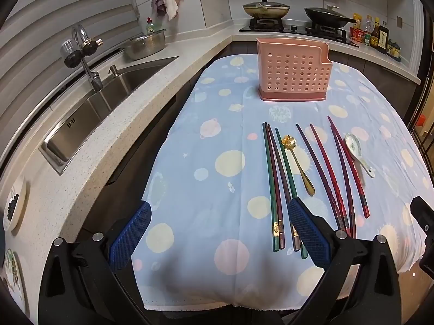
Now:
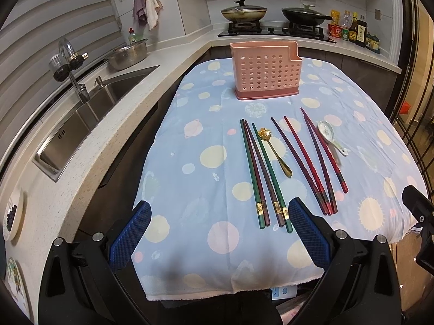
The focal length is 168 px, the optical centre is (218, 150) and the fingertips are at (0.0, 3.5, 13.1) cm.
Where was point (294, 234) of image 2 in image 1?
[308, 260]
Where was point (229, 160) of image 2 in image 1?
[247, 169]
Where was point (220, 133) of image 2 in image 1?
[239, 136]
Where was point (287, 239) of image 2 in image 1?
[300, 265]
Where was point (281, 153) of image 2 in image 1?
[305, 166]
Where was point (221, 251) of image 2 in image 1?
[227, 272]
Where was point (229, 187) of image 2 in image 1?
[245, 201]
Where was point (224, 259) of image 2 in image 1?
[230, 280]
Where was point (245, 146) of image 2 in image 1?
[266, 154]
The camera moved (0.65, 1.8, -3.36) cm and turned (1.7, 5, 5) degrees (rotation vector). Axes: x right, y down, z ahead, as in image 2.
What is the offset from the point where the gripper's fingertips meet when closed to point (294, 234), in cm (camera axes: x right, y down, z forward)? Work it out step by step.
Match in image 1: (308, 260)
Lens distortion: too large to triangulate
Estimated depth ≈ 20.0 cm
Right of the camera ≈ 10.9 cm
Down from the camera ≈ 11.9 cm
Offset = (right, down, depth) − fingertips = (10.9, 11.9, 20.0) − (0.0, 3.5, 13.1) = (10.9, 8.4, 6.9) cm
Is that point where the fingertips would close? no
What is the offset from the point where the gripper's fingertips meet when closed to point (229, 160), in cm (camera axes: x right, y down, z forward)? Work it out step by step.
Match in image 1: (247, 169)
Lens distortion: small
With the camera's turn undone = (247, 169) rotated by (-1.7, -5, -5) degrees = (234, 172)
Parallax in y = 172 − 160 = 12 px
Pixels from centre = 172 − 150 = 22 px
Depth = (focal length × move down − pixels from centre × move ahead) / parallax = (168 × 1.8 − 22 × (-3.36)) / 12 = (302.4 − (-73.92)) / 12 = 376.32 / 12 = 31.4 cm
Right of the camera ≈ 2.0 cm
Down from the camera ≈ 1.7 cm
Offset = (right, down, depth) − fingertips = (2.0, 1.7, 31.4) − (0.0, 3.5, 13.1) = (2.0, -1.8, 18.3) cm
Is that point where the fingertips would close? no
